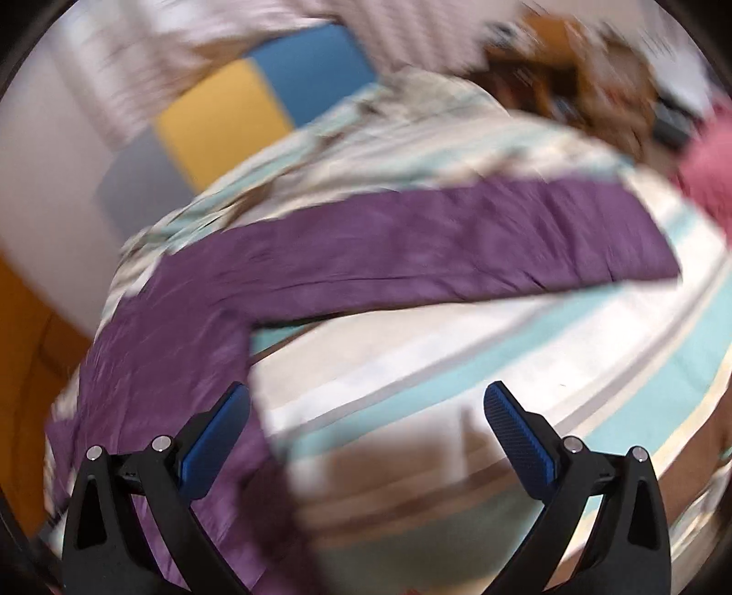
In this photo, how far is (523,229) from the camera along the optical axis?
195 mm

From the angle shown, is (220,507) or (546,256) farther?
(546,256)

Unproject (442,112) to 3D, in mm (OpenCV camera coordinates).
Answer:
(196, -495, 577)

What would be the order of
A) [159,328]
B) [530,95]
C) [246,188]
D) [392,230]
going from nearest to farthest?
[392,230] < [159,328] < [246,188] < [530,95]

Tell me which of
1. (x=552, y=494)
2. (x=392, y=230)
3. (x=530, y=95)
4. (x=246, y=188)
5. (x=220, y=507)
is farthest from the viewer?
(x=530, y=95)

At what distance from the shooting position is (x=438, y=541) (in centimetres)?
10.2

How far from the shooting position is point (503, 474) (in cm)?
11.3

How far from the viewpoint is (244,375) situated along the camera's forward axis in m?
0.21

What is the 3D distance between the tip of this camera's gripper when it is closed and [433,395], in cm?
4.9

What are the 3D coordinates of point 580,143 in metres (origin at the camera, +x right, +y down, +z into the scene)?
(0.286, -0.216, 0.244)

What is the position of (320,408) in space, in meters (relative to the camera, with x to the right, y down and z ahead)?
(-0.029, 0.066, 0.175)

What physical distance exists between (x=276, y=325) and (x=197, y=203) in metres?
0.80

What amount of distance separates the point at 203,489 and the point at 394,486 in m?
0.10

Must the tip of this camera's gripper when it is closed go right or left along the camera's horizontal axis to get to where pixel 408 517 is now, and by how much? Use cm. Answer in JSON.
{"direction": "right", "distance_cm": 2.2}

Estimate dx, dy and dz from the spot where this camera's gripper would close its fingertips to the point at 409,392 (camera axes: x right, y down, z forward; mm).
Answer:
(25, 14, 33)

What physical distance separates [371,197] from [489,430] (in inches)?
9.34

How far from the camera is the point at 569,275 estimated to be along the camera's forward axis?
0.16 metres

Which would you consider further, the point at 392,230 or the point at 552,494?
the point at 392,230

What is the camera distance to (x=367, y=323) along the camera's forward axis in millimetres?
205

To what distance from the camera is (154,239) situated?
2.470 feet

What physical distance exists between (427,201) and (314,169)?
19.3cm

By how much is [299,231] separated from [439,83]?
697 mm

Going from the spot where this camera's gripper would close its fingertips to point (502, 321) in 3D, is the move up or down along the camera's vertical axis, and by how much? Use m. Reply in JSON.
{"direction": "up", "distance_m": 0.027}

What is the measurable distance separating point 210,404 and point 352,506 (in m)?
0.13

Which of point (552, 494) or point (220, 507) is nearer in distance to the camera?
point (552, 494)

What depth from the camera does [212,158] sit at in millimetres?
767

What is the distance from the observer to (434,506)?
115mm
